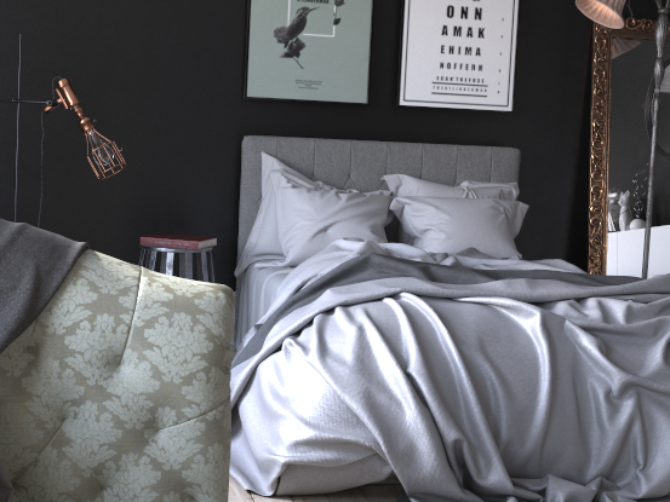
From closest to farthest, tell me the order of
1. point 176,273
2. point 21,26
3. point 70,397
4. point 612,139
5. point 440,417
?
1. point 70,397
2. point 440,417
3. point 21,26
4. point 176,273
5. point 612,139

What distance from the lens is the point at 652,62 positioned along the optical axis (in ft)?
23.3

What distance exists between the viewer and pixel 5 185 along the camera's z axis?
20.5 ft

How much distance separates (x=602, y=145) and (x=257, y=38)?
2.36m

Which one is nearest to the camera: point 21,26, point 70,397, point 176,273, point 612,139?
point 70,397

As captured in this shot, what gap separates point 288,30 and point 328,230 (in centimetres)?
136

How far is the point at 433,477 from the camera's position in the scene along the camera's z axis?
12.5 feet

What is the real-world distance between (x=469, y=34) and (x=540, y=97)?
65 cm

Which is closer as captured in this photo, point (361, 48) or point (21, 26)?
point (21, 26)

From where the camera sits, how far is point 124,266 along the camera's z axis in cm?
260

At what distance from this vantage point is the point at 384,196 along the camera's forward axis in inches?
250

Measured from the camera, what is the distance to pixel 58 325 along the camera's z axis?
2.42 meters

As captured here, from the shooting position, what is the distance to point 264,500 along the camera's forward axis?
391 centimetres

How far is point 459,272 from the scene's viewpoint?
4691 millimetres

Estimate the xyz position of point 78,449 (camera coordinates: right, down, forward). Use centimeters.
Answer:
(-58, 44, 241)

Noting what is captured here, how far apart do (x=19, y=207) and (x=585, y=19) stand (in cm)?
379

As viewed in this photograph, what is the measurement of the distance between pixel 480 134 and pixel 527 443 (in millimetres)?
3250

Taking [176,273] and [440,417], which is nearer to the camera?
[440,417]

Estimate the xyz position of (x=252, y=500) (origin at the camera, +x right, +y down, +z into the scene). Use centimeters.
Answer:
(-30, 90, 391)

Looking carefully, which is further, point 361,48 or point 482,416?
point 361,48

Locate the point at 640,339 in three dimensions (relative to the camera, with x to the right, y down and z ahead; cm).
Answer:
(122, 35, 436)

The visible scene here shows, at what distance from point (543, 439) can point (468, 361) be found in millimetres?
397

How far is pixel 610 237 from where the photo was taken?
7.08m
